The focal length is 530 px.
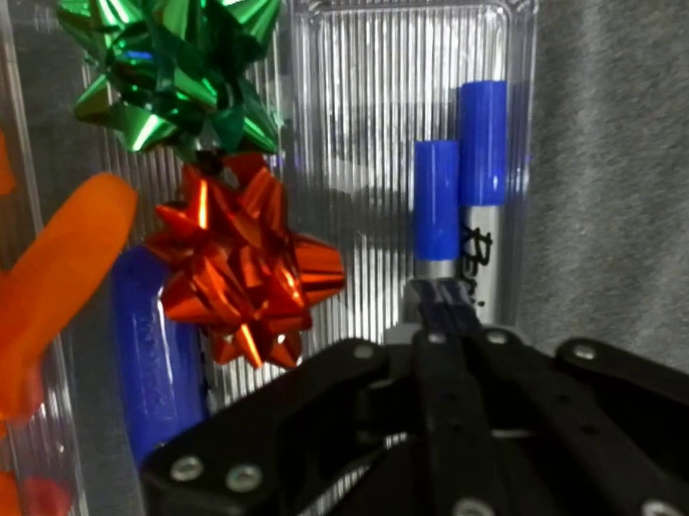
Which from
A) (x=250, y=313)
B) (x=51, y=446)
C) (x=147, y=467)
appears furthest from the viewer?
(x=51, y=446)

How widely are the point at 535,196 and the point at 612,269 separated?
46 mm

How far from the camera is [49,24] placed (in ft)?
0.65

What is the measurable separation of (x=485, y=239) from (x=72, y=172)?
0.16 meters

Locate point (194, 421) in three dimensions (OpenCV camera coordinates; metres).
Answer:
(-0.052, 0.056, 0.181)

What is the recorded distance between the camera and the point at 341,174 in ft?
0.69

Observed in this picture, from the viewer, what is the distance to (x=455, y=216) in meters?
0.20

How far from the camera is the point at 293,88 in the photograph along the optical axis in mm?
204

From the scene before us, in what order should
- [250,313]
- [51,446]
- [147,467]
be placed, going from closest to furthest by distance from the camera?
[147,467]
[250,313]
[51,446]

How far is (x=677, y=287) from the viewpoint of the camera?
0.22 m

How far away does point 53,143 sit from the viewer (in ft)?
0.68

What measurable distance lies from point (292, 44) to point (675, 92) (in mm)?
147

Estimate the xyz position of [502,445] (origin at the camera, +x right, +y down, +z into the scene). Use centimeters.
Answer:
(2.7, 3.3, 9.2)

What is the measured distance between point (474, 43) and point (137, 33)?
0.12 metres

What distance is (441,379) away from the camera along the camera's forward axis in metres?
0.10

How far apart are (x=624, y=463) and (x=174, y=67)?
132mm

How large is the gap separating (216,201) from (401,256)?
9.5 centimetres

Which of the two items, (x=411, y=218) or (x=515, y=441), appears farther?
(x=411, y=218)

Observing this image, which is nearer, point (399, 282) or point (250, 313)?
point (250, 313)

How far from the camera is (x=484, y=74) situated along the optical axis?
201 mm

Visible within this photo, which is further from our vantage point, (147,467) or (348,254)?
(348,254)

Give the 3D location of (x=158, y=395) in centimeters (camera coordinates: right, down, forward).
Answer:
(-6.2, 4.6, 17.7)

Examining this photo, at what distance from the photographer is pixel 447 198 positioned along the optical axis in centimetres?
19.4
